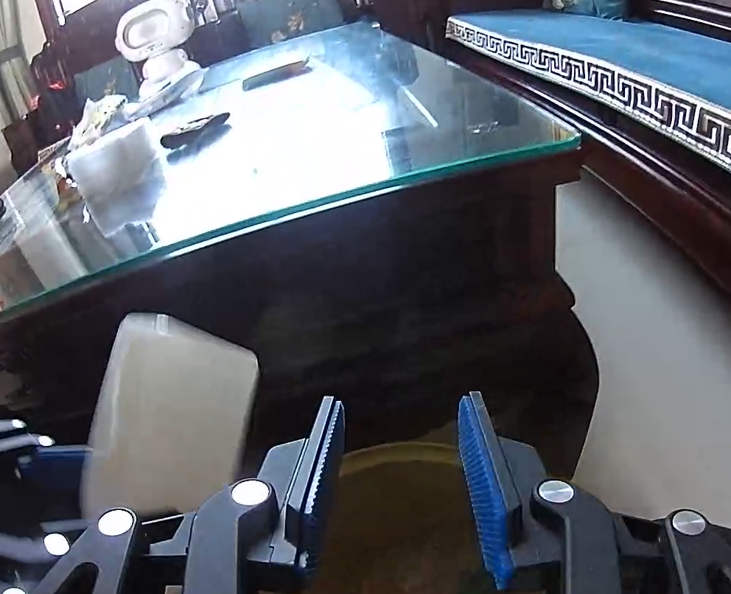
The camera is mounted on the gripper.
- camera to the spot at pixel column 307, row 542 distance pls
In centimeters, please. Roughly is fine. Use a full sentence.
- The distance from the camera to the spot at pixel column 307, row 542 is 7cm.
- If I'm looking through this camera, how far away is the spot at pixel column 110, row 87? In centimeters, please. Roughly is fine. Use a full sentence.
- In camera coordinates, the spot at pixel column 110, row 87 has a depth of 203cm.
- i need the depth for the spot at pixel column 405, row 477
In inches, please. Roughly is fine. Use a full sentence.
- From the viewpoint of this photo, the spot at pixel column 405, row 477 is 16in away.
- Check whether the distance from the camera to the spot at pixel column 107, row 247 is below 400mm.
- yep
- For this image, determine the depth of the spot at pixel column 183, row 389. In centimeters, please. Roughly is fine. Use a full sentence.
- Looking through the camera, the spot at pixel column 183, row 389 is about 15cm away.
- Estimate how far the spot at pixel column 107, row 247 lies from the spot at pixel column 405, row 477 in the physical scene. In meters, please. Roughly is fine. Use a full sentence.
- Between the spot at pixel column 405, row 477 and the spot at pixel column 107, row 247, the distance is 0.34m.
